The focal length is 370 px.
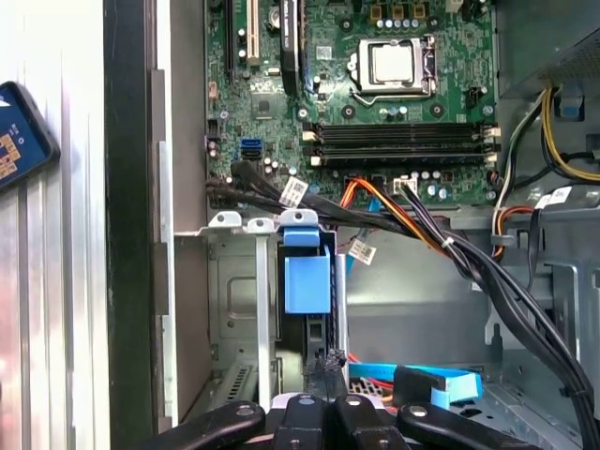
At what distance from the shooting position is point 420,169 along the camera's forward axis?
0.311m

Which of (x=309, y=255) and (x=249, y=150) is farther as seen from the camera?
(x=249, y=150)

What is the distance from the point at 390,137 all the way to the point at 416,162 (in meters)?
0.030

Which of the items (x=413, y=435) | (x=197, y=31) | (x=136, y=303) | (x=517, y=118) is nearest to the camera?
(x=413, y=435)

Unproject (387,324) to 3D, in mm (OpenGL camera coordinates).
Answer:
(78, -85, -331)

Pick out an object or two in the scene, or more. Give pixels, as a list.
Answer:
- blue data cable [441, 380]

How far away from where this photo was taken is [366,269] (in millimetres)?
332

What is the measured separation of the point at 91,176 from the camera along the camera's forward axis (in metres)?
0.332

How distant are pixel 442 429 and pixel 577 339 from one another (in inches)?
7.19

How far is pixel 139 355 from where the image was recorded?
0.509ft

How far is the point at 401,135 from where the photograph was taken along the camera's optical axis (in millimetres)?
306

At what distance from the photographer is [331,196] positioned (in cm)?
31.3

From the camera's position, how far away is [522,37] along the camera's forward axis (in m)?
0.291

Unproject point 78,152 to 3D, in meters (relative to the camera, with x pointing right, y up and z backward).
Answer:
(-0.201, 0.070, -0.332)

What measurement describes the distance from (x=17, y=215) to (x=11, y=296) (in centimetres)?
7.4

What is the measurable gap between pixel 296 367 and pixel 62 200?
0.279 m

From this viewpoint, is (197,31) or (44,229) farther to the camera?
(44,229)

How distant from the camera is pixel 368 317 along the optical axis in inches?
13.05
